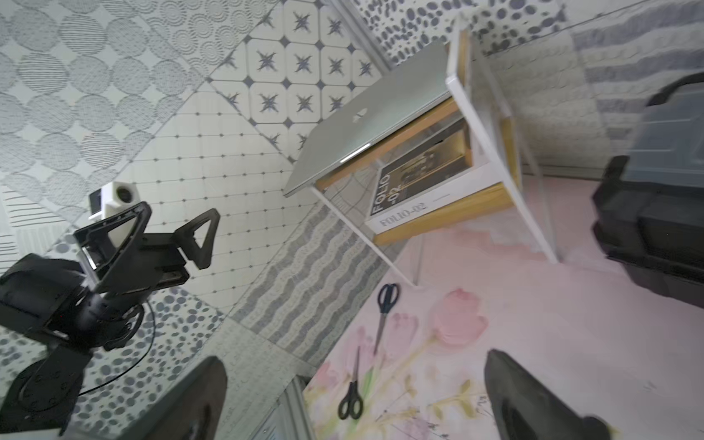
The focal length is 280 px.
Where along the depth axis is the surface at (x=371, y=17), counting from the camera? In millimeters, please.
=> 612 millimeters
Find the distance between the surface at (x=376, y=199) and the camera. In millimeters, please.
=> 602 millimeters
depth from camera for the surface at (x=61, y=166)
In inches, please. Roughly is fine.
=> 20 inches
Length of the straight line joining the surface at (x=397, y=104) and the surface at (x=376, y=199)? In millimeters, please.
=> 239 millimeters
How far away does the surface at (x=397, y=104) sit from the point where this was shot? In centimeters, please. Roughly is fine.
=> 39 centimeters
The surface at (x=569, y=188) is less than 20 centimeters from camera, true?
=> No
